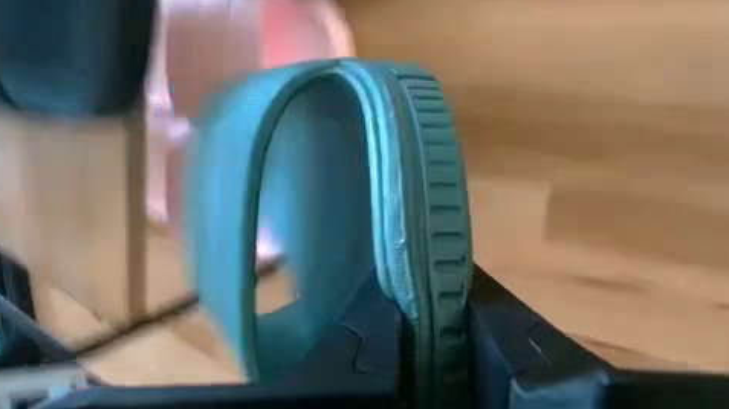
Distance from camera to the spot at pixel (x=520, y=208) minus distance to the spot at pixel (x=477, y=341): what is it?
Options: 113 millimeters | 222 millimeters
222 millimeters
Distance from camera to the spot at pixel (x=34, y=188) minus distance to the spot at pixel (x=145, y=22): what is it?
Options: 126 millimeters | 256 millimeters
126 millimeters
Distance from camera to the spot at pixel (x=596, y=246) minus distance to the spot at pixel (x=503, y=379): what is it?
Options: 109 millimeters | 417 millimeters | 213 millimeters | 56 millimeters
213 millimeters
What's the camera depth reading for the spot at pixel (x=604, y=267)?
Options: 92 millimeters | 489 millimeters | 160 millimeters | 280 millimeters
280 millimeters
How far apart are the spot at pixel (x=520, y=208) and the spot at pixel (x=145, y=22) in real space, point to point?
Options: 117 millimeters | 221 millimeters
221 millimeters
